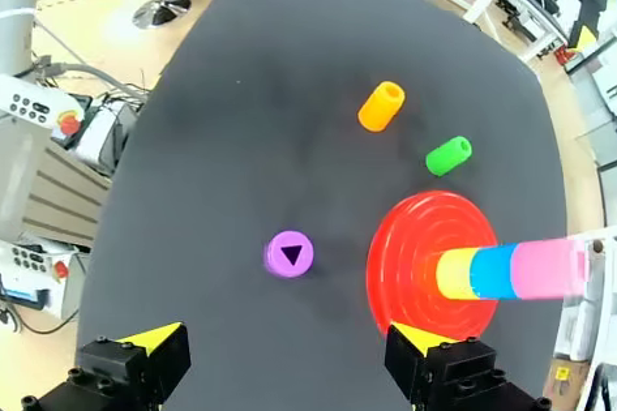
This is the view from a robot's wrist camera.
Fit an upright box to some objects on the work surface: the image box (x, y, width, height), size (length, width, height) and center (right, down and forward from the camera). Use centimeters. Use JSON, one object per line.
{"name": "orange cylinder", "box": [357, 81, 49, 51], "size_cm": [3.2, 2.9, 5.3], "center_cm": [7.1, -10.0, 26.2]}
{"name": "green cylinder", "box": [425, 136, 47, 40], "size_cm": [3.1, 2.6, 5.3], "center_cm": [14.6, -5.3, 26.6]}

